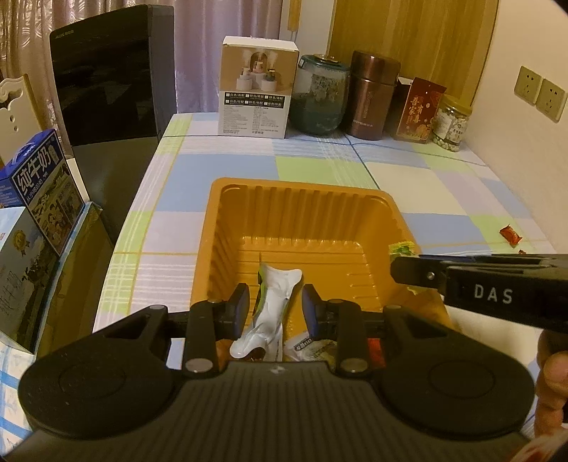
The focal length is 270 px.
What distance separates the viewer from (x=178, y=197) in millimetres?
353

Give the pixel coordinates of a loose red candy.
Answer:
(509, 235)

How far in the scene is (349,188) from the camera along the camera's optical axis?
0.303m

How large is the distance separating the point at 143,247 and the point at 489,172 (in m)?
0.814

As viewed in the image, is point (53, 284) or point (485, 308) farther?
point (53, 284)

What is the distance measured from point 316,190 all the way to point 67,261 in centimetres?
69.1

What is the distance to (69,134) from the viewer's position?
58.5cm

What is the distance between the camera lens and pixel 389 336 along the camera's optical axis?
0.259ft

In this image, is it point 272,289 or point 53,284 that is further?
point 53,284

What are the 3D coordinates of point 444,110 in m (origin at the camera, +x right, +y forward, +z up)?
(0.450, 0.556, 0.304)

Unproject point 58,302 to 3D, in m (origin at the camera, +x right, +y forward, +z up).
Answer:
(-0.563, 0.489, -0.203)

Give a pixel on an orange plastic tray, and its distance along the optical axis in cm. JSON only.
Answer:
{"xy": [302, 198], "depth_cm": 29.6}

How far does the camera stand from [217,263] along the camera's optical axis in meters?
0.220

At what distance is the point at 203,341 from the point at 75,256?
77.7cm

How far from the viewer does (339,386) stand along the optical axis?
5.2cm

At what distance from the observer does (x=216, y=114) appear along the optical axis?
56.0cm

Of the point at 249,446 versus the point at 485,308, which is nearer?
the point at 249,446

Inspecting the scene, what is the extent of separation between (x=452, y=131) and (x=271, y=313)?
67.1 cm

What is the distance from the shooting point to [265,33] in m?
1.091

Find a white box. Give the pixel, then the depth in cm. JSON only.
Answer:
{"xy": [257, 89], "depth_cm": 43.0}
